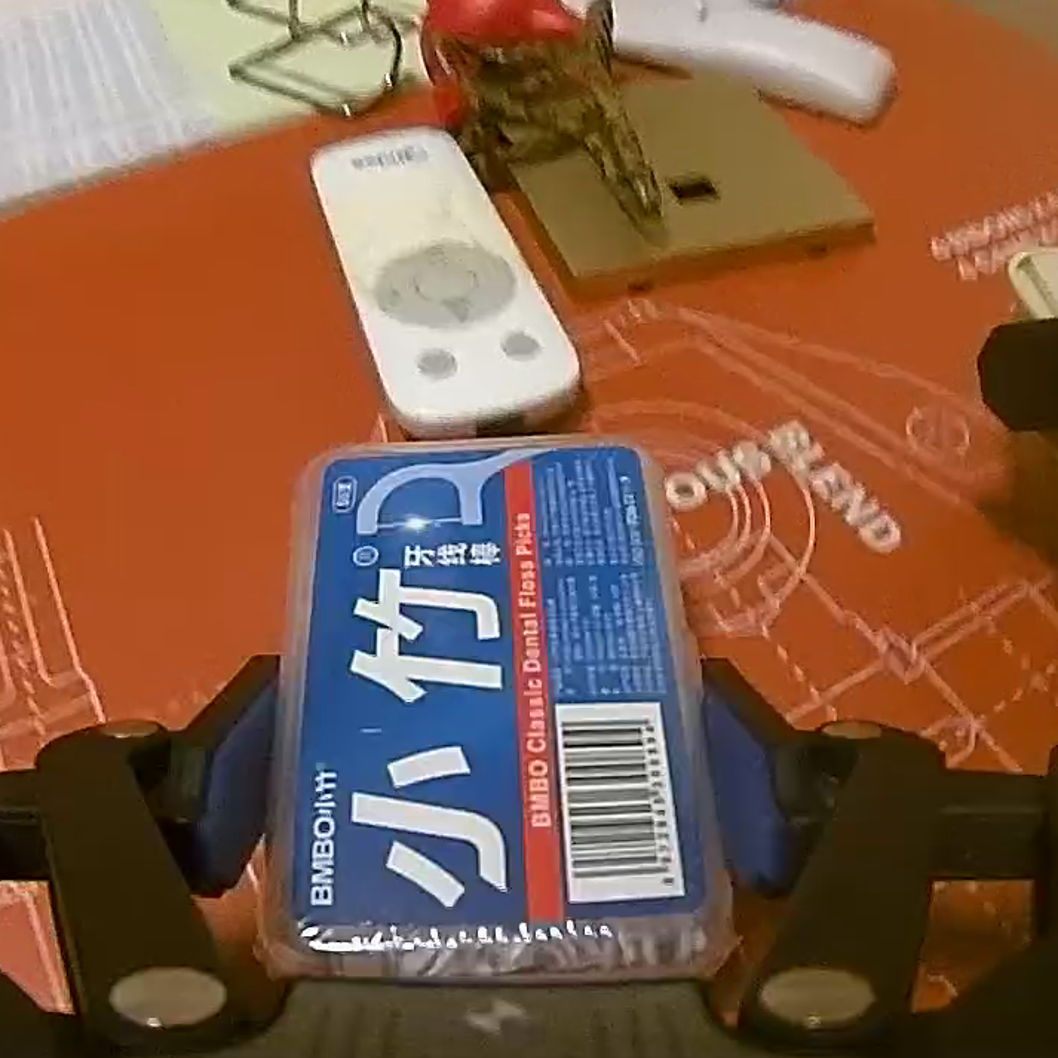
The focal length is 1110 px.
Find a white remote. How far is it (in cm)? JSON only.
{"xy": [469, 349], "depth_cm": 23.2}
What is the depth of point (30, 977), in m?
0.146
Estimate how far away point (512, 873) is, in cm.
11.0
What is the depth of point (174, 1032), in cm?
5.6
